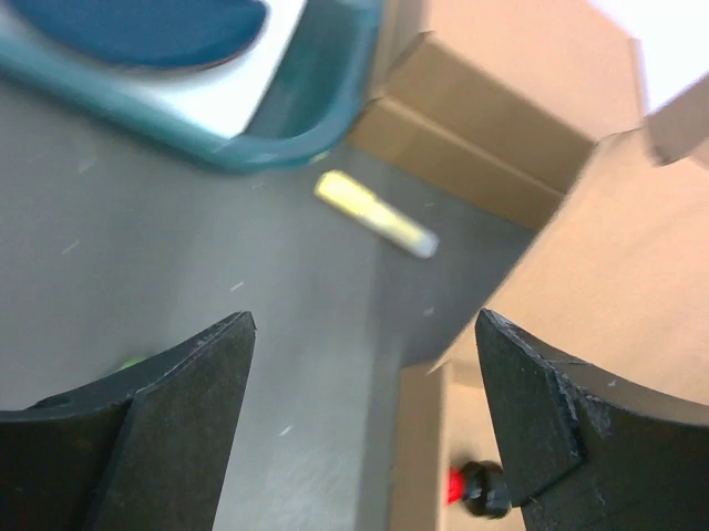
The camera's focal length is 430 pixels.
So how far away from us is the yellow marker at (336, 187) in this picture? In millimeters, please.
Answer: 357
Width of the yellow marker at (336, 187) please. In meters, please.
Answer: 0.025
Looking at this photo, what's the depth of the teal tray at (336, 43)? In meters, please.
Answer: 0.345
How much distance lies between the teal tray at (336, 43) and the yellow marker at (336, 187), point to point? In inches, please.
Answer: 4.5
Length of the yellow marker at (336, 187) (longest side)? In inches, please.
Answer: 4.8
